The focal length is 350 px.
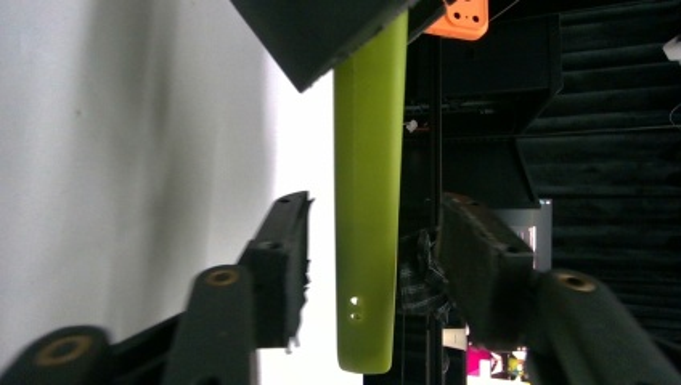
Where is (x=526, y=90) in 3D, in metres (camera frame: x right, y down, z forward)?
(0.745, -0.412, 1.384)

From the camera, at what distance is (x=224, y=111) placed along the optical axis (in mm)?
160

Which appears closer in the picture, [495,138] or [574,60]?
[495,138]

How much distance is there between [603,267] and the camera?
2.459 m

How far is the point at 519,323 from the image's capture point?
7.9cm

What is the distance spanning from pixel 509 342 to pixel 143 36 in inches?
5.60

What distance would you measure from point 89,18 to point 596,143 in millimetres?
2993

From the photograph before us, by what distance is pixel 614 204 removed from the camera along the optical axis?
241.8 centimetres

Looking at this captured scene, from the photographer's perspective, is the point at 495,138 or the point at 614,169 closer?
the point at 495,138

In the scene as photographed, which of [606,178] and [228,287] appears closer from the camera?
[228,287]

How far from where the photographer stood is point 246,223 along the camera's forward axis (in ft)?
0.581

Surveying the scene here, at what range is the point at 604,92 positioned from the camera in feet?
7.829

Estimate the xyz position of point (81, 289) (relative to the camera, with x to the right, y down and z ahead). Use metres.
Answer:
(-0.071, 0.026, 0.095)

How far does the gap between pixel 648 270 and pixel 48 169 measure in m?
3.253

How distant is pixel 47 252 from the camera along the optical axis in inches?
3.42

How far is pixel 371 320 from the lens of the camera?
102 millimetres

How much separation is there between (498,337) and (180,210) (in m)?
0.114

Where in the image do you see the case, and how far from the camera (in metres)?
(368,199), 0.090 metres
